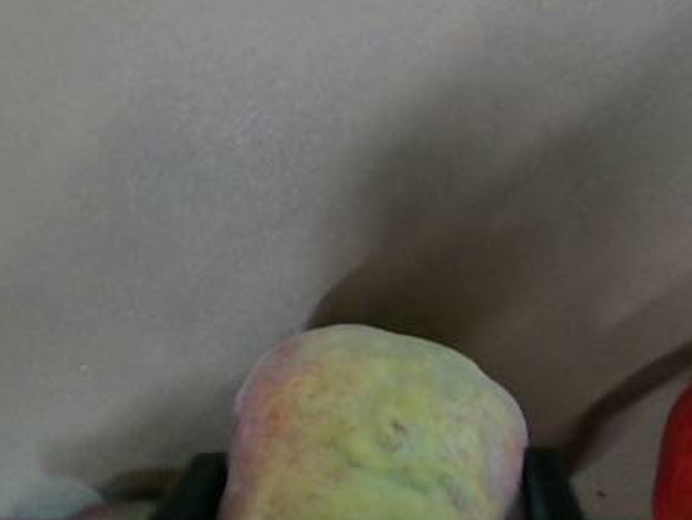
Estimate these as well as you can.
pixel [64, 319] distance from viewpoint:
199 millimeters
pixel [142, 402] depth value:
204 millimeters
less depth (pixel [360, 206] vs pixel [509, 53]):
Pixel [509, 53]
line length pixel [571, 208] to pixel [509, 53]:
37 millimeters
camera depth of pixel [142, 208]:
180 millimeters
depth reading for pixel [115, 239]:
185 millimeters
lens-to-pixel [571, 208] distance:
154 millimeters
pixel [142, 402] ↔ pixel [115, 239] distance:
49 millimeters
